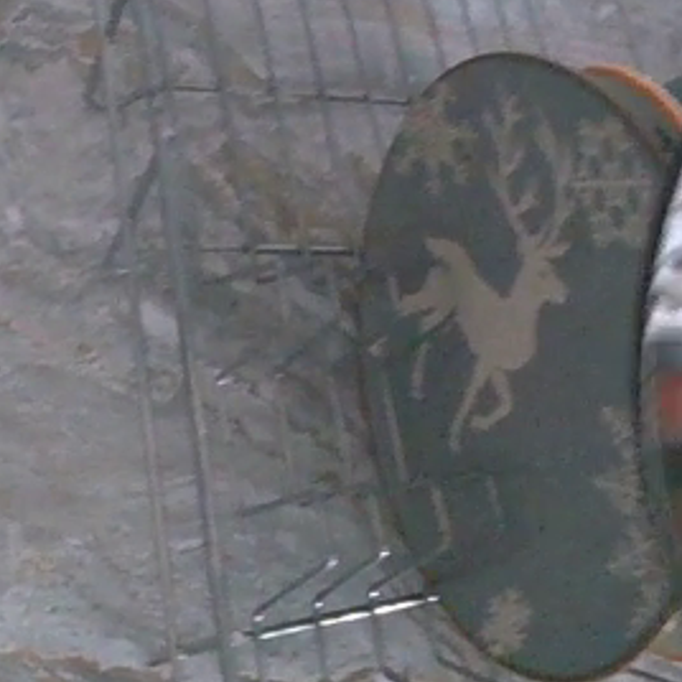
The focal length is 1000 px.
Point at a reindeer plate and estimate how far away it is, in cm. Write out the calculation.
Pixel: (507, 370)
Edges: (504, 54), (519, 672)
Apparent size = √((519 - 504)² + (672 - 54)²) = 618 px
Actual size ≈ 21.3 cm
Distance = focal length × actual size / apparent size = 1000 × 21.3 / 618 = 34.5 cm
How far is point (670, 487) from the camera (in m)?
0.177
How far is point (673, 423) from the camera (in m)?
0.175
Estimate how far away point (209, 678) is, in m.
0.376
